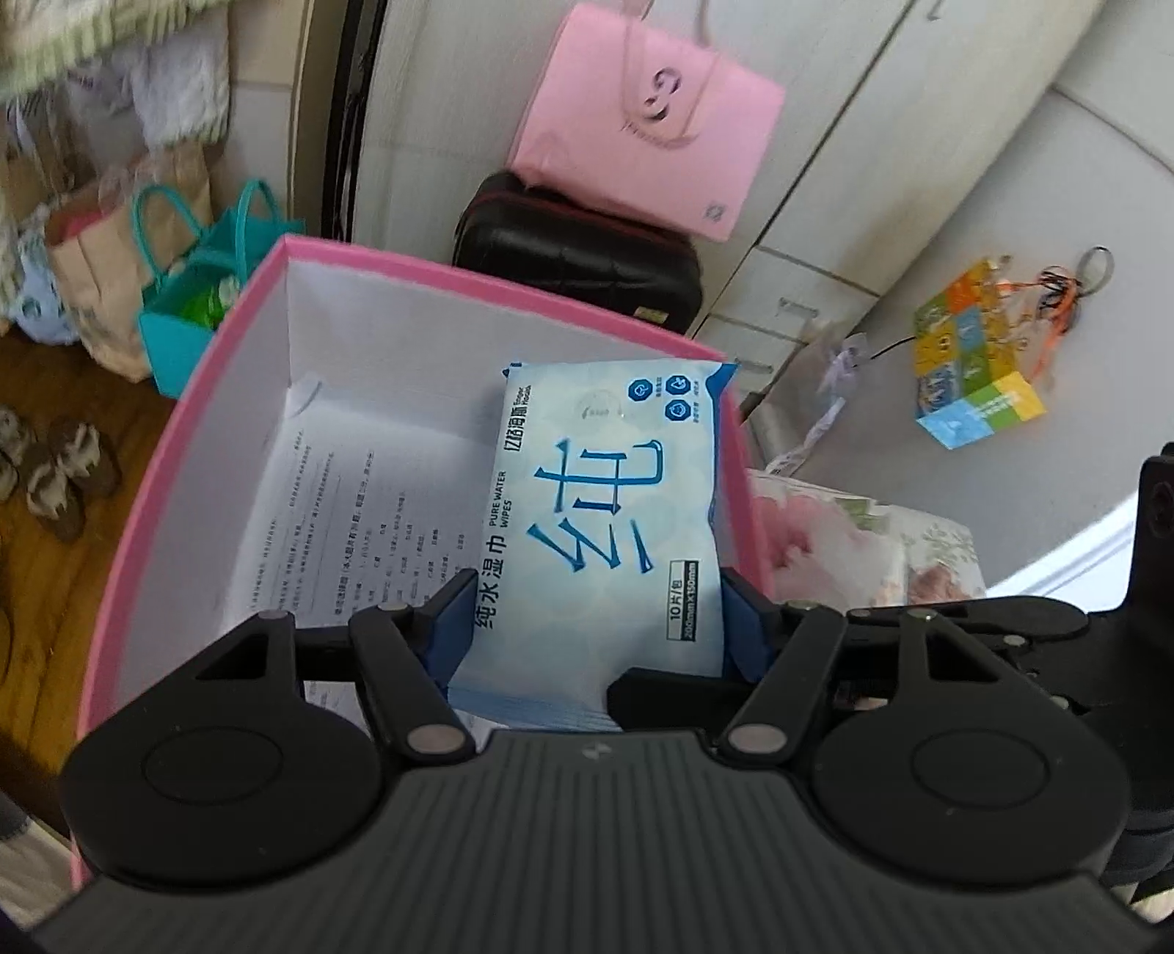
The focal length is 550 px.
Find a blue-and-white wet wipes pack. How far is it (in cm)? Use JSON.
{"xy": [596, 568], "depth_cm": 13.9}
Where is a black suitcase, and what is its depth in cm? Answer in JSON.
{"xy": [527, 236], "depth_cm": 67.7}
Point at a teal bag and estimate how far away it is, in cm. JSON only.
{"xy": [238, 240], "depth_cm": 59.4}
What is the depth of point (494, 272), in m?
0.697
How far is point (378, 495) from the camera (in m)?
0.260
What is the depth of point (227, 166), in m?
0.787
